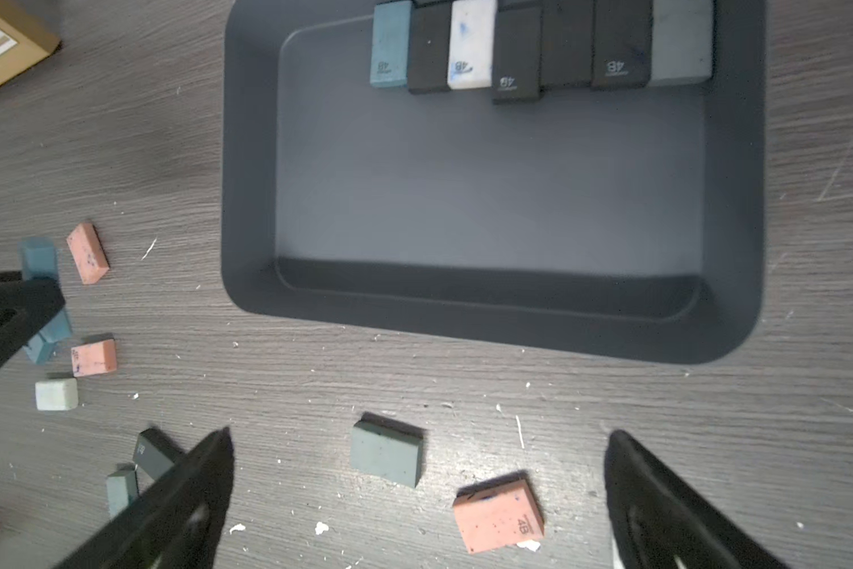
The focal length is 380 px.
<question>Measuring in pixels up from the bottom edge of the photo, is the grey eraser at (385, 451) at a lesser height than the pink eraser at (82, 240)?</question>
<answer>yes</answer>
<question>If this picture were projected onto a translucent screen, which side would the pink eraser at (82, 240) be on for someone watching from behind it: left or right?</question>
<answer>right</answer>
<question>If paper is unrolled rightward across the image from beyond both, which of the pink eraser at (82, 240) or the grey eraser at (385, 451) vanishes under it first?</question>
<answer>the pink eraser</answer>
